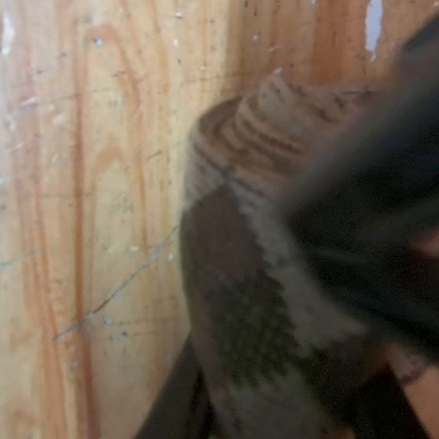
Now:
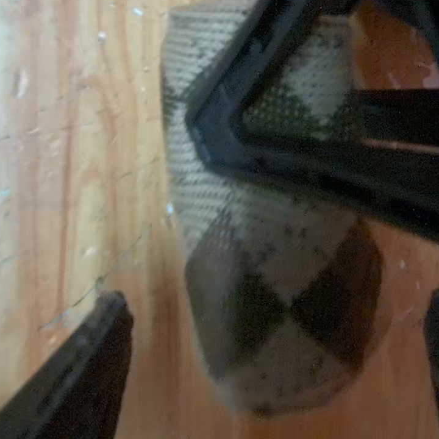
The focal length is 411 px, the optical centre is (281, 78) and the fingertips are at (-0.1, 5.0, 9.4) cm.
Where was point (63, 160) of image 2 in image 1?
[72, 139]
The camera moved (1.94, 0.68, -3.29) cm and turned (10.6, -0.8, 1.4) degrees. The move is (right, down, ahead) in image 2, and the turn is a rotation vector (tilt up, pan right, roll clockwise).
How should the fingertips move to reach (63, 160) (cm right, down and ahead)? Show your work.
In image 1: (72, 139)
Lens distortion: small
Corrected for the turn = (72, 139) rotated by (-10.6, 0.8, -1.4) degrees = (72, 224)
Shift in y = 224 − 160 = 64 px
Pixels from centre = 224 − 78 = 146 px
Depth = (focal length × move down − pixels from centre × move ahead) / shift = (411 × 0.68 − 146 × (-3.29)) / 64 = (279.48 − (-480.34)) / 64 = 759.82 / 64 = 11.9 cm
Right of the camera ≈ -6.3 cm
Down from the camera ≈ 2.2 cm
From the fingertips = (right, down, depth) − fingertips = (-6.3, 2.2, 11.9) − (-0.1, 5.0, 9.4) = (-6.2, -2.8, 2.5) cm
Between the fingers? no
